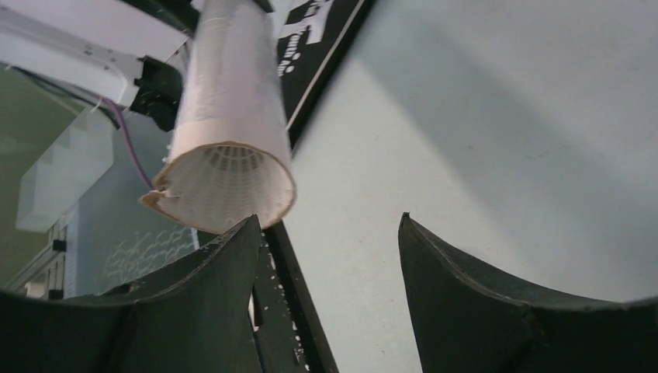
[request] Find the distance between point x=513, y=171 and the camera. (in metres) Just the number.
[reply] 0.335
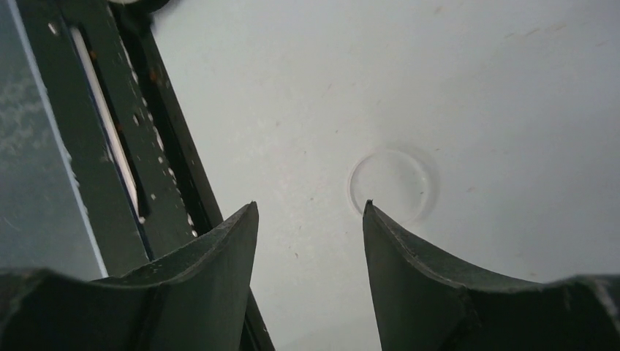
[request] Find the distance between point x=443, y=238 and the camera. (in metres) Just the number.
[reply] 0.247
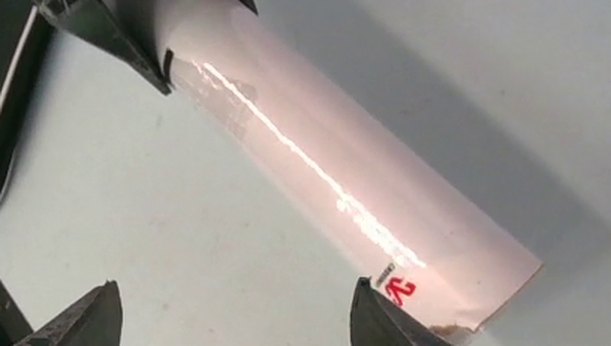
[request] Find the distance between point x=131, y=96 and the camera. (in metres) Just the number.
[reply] 0.477
